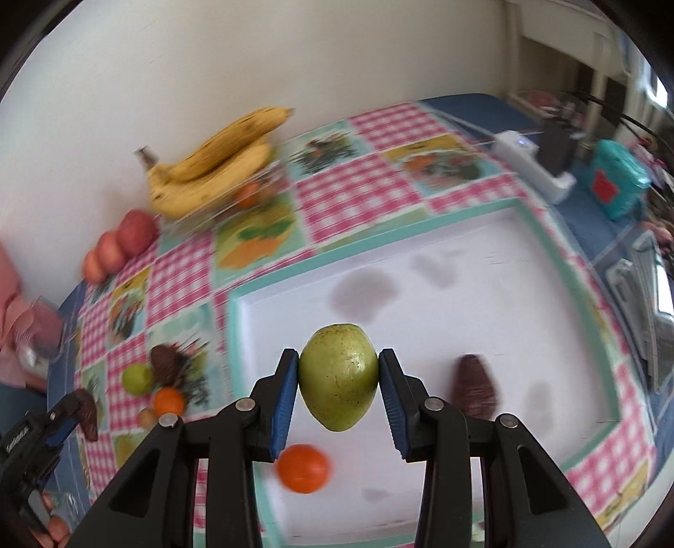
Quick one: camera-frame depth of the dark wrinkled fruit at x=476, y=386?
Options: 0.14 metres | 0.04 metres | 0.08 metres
0.14 metres
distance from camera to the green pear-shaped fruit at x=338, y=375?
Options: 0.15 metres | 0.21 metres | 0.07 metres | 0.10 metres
0.10 metres
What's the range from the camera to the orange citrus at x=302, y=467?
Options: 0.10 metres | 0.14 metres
0.14 metres
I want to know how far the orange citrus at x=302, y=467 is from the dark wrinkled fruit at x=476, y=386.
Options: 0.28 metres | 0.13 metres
0.13 metres
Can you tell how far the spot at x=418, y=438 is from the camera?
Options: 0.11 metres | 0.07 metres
0.07 metres
